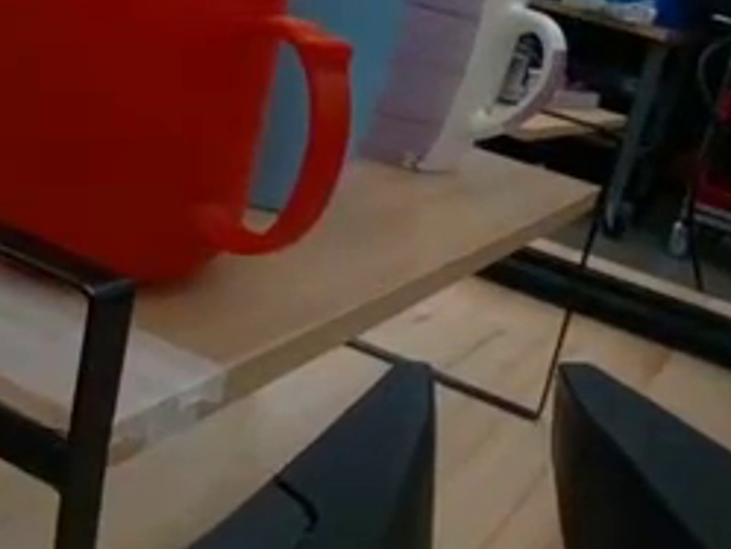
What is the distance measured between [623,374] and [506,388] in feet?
0.40

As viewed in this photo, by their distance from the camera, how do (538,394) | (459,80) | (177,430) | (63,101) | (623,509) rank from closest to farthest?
(623,509) → (177,430) → (63,101) → (459,80) → (538,394)

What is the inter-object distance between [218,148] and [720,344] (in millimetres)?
614

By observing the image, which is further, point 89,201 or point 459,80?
point 459,80

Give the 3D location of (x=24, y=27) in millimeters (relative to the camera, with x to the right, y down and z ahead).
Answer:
(-80, -58, 228)

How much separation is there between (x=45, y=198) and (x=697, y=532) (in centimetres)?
20.8

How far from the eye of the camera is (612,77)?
445.9 centimetres

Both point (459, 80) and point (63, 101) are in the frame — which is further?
point (459, 80)

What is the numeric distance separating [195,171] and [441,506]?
258 millimetres

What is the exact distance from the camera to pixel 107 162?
9.33 inches

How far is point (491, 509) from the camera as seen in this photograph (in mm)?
457

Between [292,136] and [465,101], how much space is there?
0.14 meters

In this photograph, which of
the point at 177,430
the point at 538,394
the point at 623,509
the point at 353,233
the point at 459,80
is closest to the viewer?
the point at 623,509

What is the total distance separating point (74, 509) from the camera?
188mm

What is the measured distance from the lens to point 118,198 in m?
0.24

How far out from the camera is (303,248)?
321 millimetres

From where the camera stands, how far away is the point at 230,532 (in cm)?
6.8

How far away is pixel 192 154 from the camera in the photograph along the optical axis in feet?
0.79

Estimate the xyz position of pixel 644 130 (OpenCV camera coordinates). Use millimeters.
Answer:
(1333, -687, 4449)

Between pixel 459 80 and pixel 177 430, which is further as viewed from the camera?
pixel 459 80

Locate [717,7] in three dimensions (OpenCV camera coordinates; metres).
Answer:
(1.714, -1.300, 4.487)

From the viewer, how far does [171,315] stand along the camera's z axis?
248 mm

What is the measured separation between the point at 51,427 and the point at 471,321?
21.21 inches
